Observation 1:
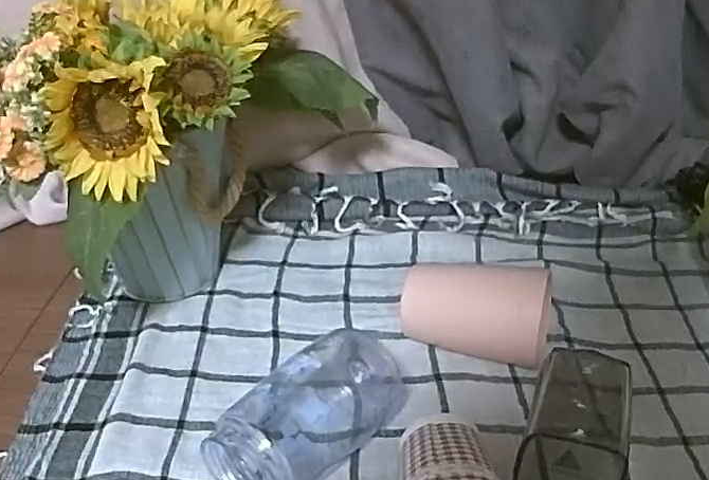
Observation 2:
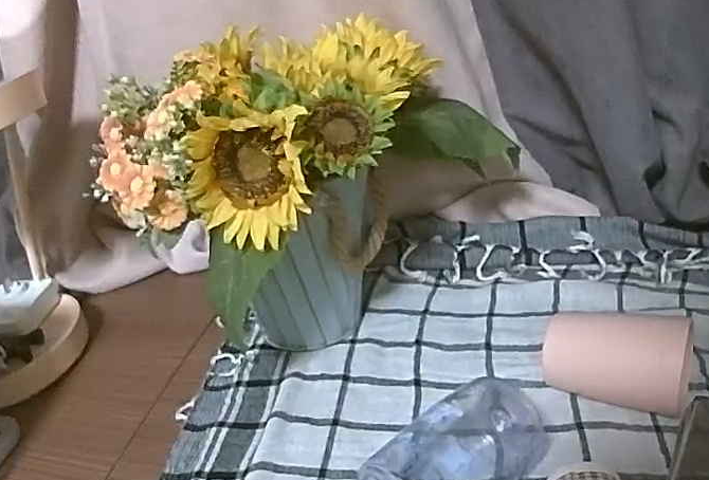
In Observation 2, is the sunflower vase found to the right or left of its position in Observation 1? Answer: Right
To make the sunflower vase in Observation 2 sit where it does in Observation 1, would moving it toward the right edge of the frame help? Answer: No
